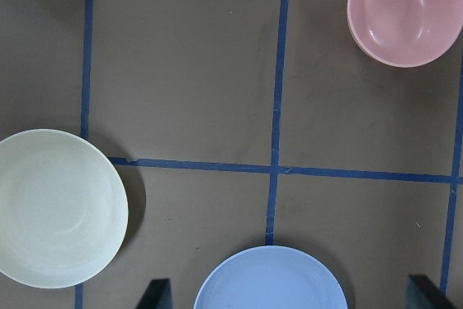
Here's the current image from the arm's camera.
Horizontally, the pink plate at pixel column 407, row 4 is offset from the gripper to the right.
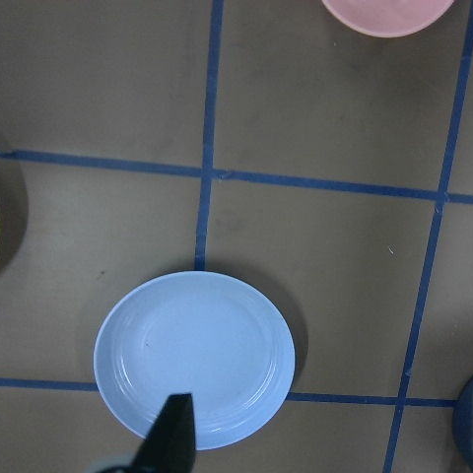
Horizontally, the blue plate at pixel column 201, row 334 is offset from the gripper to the left.
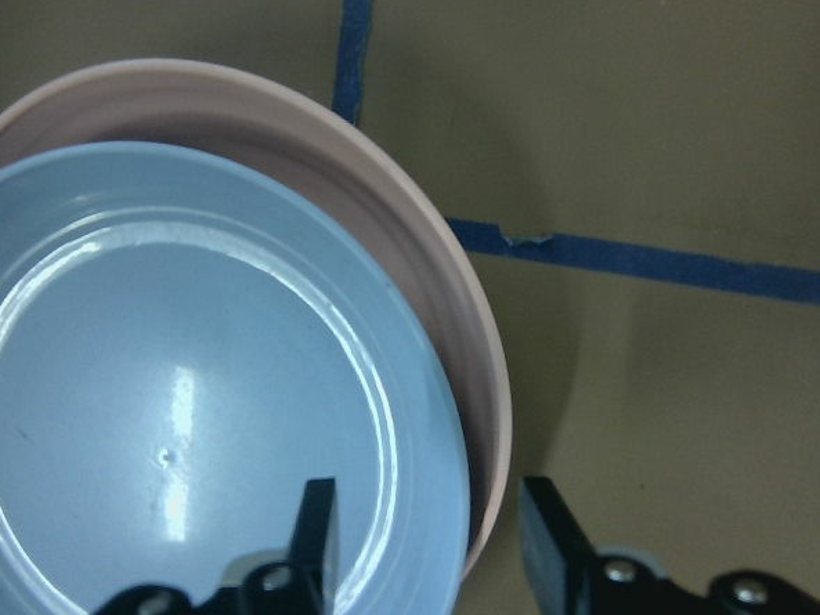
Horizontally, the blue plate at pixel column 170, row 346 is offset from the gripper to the left.
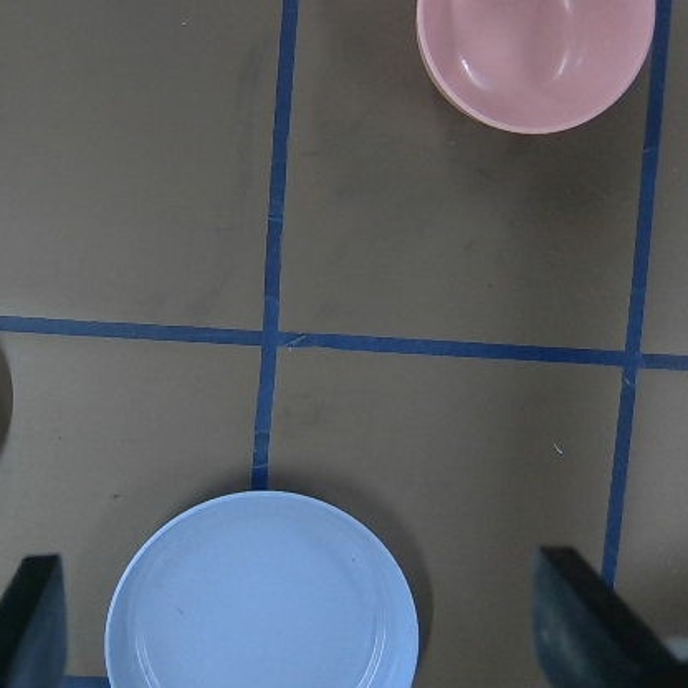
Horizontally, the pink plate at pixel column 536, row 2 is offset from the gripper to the right.
